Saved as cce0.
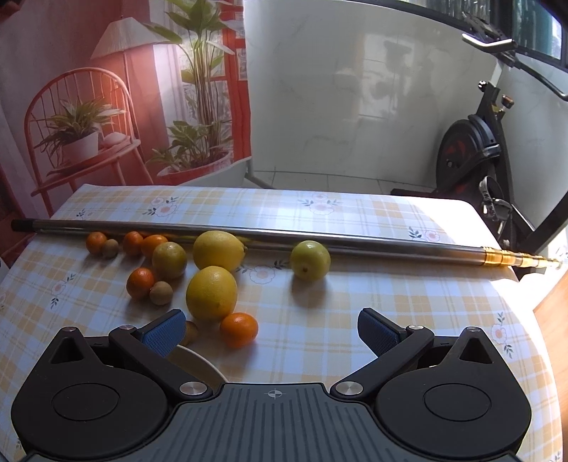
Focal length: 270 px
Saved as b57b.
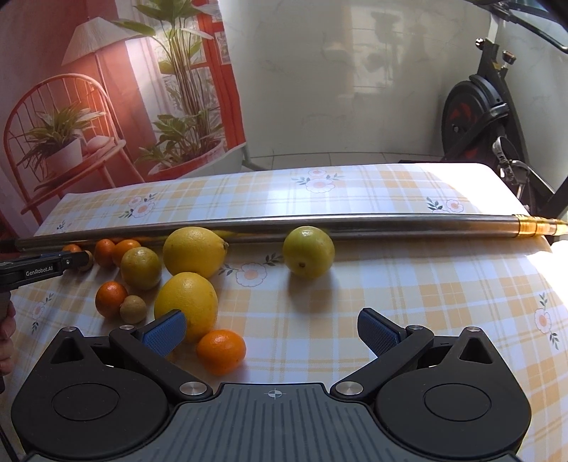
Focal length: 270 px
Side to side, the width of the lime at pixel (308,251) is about 4.7 centimetres.
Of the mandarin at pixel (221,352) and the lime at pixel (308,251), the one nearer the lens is the mandarin.
